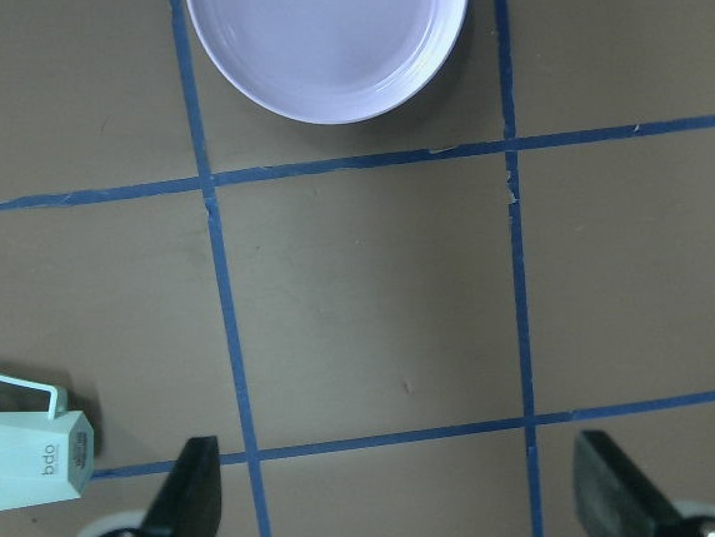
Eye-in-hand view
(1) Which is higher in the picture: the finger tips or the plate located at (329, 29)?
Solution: The plate located at (329, 29).
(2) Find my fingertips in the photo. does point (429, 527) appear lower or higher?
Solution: Lower.
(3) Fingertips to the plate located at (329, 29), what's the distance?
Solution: ~35.0 cm.
